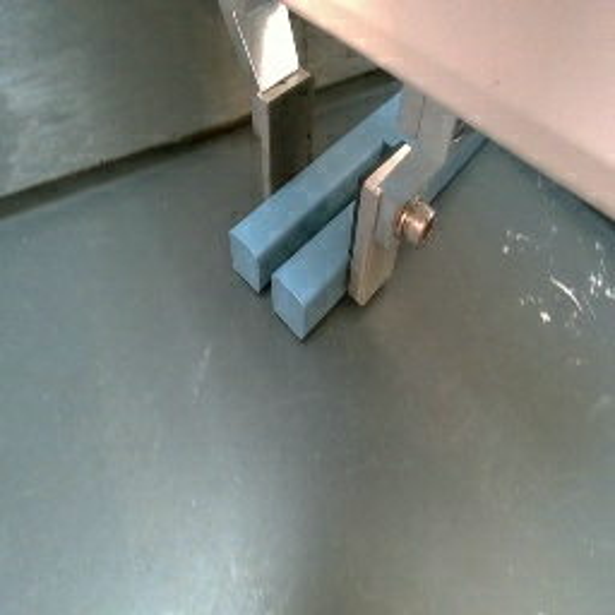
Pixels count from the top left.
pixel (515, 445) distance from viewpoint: 5 in
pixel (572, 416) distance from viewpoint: 5 in
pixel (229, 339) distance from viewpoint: 5 in
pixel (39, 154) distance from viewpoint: 6 in
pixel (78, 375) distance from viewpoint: 5 in
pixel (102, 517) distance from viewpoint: 4 in
